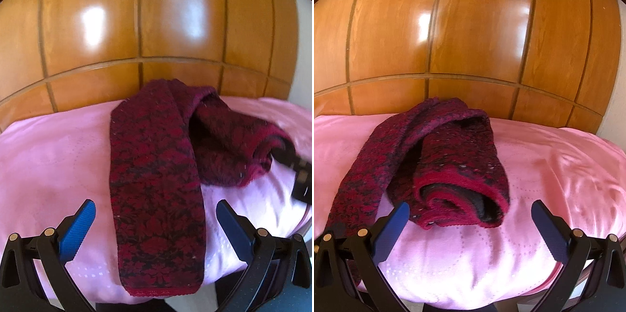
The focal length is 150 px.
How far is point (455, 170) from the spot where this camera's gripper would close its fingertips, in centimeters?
3.5

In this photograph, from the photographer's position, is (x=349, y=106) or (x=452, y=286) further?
(x=349, y=106)

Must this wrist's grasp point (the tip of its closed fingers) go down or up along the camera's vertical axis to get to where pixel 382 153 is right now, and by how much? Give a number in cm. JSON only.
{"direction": "up", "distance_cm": 4.7}

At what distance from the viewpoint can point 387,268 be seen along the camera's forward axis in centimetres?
12.8

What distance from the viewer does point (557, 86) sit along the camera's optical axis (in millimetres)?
495

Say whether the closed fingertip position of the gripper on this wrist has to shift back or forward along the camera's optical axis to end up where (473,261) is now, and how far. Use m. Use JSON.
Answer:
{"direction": "forward", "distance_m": 0.033}

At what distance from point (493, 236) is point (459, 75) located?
0.493 metres

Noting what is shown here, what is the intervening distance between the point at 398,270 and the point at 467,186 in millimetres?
146

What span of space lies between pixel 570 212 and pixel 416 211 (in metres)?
0.277

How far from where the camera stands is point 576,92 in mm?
509

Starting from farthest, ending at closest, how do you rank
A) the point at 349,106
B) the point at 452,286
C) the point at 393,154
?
1. the point at 349,106
2. the point at 393,154
3. the point at 452,286

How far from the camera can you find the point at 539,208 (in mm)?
94

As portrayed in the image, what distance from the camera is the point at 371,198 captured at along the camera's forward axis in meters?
0.167

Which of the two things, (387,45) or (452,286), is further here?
(387,45)

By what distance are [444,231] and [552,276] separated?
0.184 meters

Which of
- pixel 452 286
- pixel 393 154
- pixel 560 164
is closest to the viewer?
pixel 452 286

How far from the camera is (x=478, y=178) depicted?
0.146 m

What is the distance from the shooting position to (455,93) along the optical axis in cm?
51.6

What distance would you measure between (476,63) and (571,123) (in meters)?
0.551

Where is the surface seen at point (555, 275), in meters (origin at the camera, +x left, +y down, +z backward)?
(-0.130, 0.178, -0.141)

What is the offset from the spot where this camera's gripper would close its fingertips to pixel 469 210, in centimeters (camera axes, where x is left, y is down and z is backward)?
(0.0, 1.3, -1.5)

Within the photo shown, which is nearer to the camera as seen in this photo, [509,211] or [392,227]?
[392,227]

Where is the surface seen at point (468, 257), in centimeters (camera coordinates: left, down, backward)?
(0.2, 13.5, -16.5)

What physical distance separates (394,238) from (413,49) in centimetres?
54.0

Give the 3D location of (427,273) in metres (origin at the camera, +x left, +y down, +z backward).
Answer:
(0.054, 0.147, -0.139)

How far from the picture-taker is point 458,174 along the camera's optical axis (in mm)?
143

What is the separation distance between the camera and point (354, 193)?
0.164 meters
